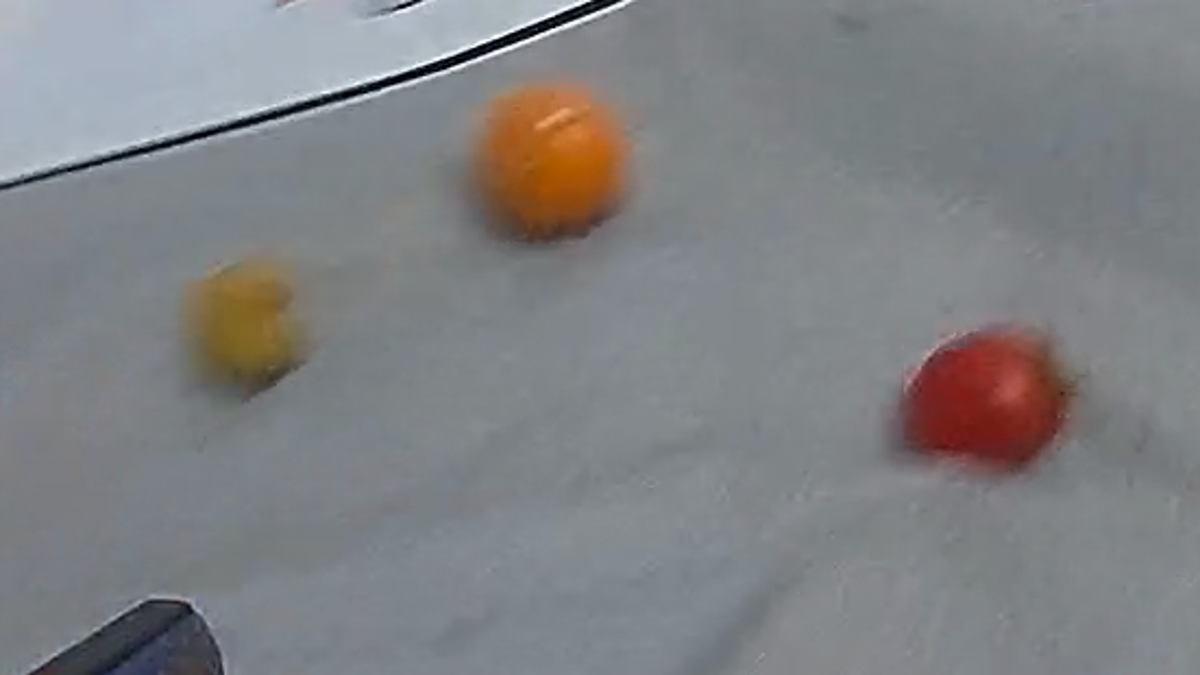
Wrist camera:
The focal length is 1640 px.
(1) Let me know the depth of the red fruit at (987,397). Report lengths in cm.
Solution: 33.3 centimeters
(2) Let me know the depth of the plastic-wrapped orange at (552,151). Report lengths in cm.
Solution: 39.7 centimeters
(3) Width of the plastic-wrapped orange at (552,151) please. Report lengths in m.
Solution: 0.039 meters
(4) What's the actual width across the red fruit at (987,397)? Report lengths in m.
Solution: 0.034 meters
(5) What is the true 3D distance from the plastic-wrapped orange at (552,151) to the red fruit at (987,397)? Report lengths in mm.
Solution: 128 millimeters
